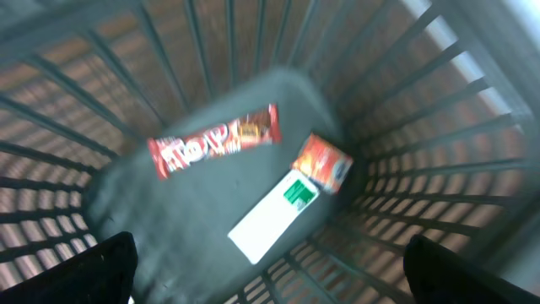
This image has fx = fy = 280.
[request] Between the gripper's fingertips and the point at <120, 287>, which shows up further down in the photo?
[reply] the point at <120, 287>
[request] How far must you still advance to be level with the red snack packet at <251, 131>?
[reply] 0.290m
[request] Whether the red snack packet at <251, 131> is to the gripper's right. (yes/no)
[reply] no
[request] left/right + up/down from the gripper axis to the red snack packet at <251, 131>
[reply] 0.028m to the left; 0.072m down
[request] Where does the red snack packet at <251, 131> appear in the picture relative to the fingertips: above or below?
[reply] above
